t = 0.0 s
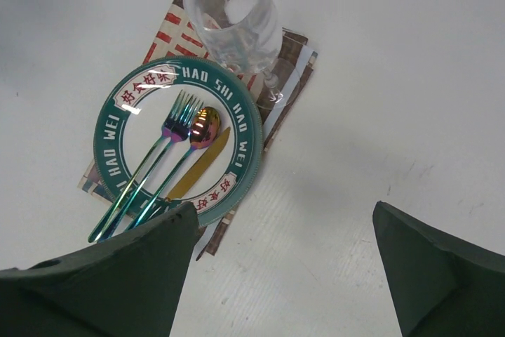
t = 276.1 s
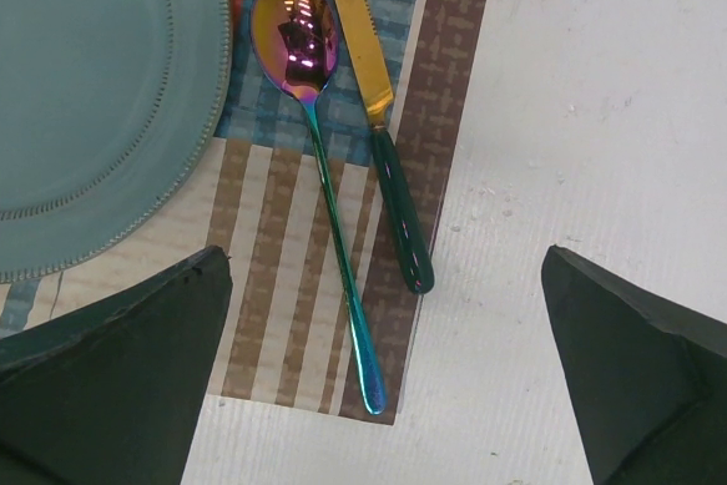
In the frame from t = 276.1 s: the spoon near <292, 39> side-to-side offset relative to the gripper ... Left by 0.04 m.
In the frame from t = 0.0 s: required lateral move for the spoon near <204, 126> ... Left.
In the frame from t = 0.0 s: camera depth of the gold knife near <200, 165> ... 0.37 m.
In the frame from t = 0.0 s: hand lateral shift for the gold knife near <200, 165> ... Left by 0.11 m.
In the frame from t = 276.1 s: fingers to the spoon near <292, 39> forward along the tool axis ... 0.13 m.
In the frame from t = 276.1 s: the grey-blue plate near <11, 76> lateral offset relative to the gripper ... Left by 0.17 m.
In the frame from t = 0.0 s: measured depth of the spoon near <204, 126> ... 0.36 m.
